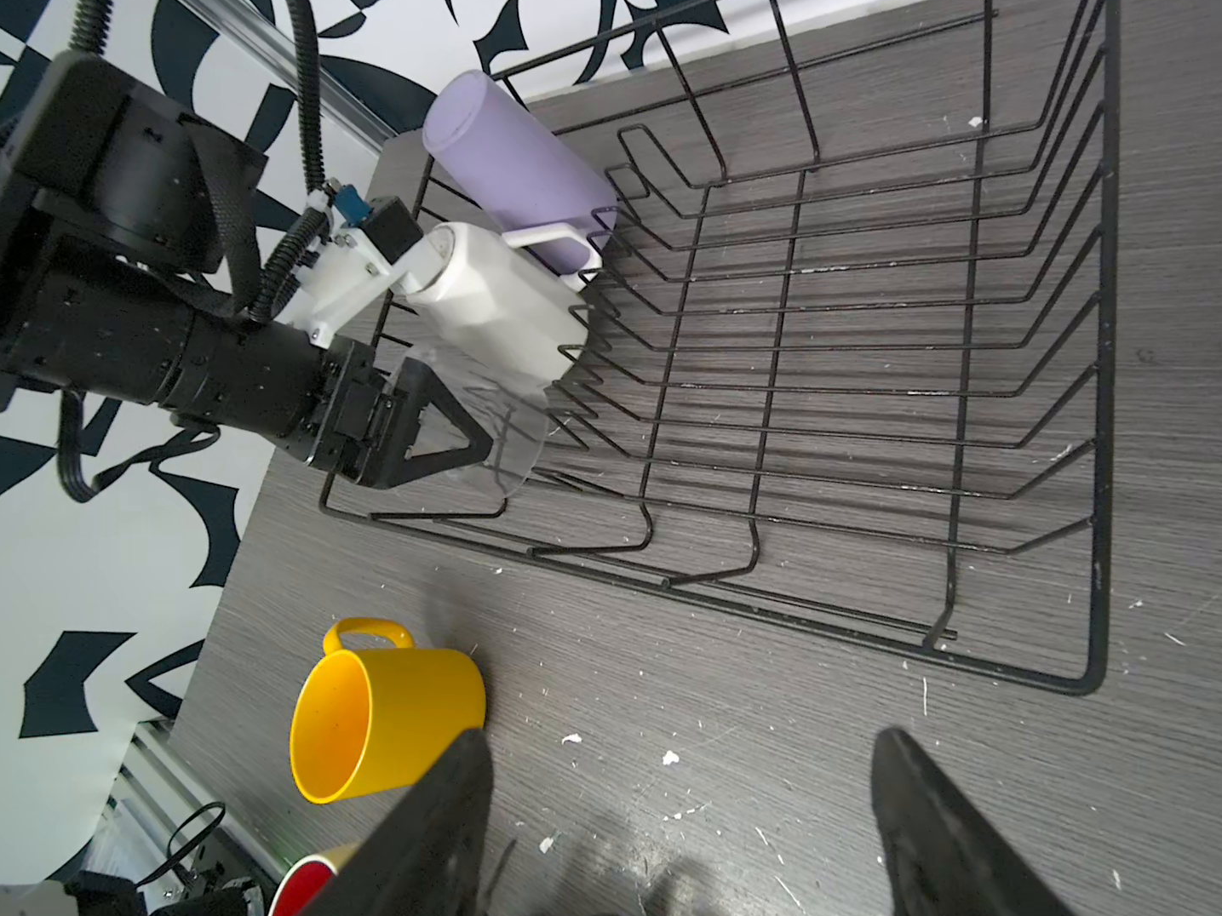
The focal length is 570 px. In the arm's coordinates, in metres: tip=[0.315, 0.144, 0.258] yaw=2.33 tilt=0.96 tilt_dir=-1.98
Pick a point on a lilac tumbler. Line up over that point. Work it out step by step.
Lilac tumbler: pixel (530, 183)
Spot straight below the gripper: (927, 707)
Error right in the picture: about -0.190 m
Error up in the picture: about 0.301 m
Picture right, in the arm's axes = (cos(yaw), sin(yaw)) = (cos(2.33), sin(2.33)) = (-0.688, 0.725)
Picture up, in the arm's axes = (-sin(yaw), cos(yaw)) = (-0.725, -0.688)
Move = error right * picture right + error up * picture up = -0.190 * (-0.688, 0.725) + 0.301 * (-0.725, -0.688) = (-0.088, -0.345) m
New position = tip + move = (0.315, 0.144) + (-0.088, -0.345) = (0.227, -0.201) m
Length of the move = sqrt((-0.088)^2 + (-0.345)^2) = 0.356 m
Lined up before moving (within 0.02 m)? 0.356 >= 0.02, so no
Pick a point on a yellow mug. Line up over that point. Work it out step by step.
Yellow mug: pixel (388, 705)
Spot straight below the gripper: (927, 707)
Error right in the picture: about -0.289 m
Error up in the picture: about -0.003 m
Picture right, in the arm's axes = (cos(yaw), sin(yaw)) = (cos(2.33), sin(2.33)) = (-0.688, 0.725)
Picture up, in the arm's axes = (-sin(yaw), cos(yaw)) = (-0.725, -0.688)
Move = error right * picture right + error up * picture up = -0.289 * (-0.688, 0.725) + (-0.003) * (-0.725, -0.688) = (0.201, -0.207) m
New position = tip + move = (0.315, 0.144) + (0.201, -0.207) = (0.516, -0.063) m
Length of the move = sqrt(0.201^2 + (-0.207)^2) = 0.289 m
Lined up before moving (within 0.02 m)? 0.289 >= 0.02, so no
